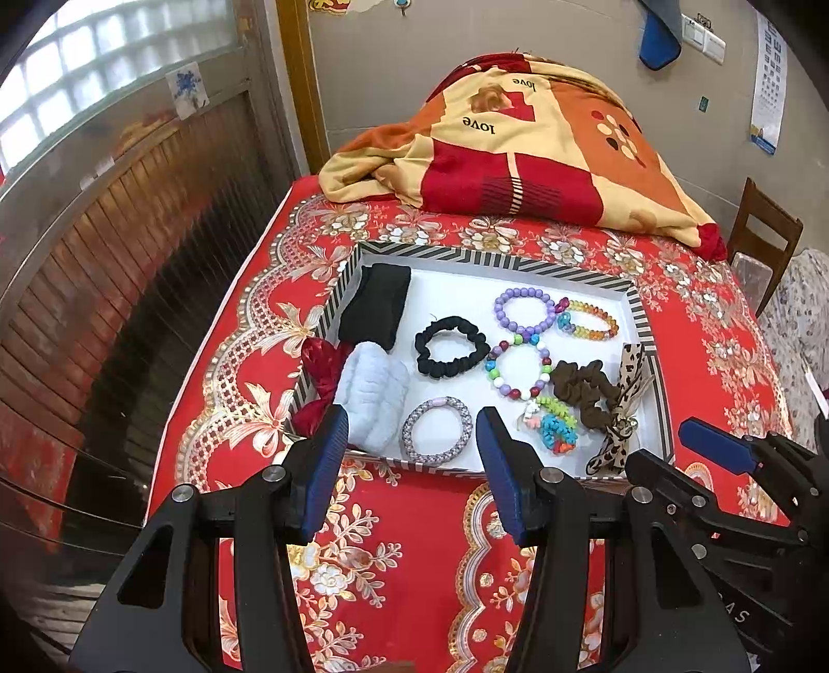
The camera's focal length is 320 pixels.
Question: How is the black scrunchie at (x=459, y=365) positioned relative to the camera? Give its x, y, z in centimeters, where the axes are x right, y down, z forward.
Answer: (4.3, 2.3, 28.0)

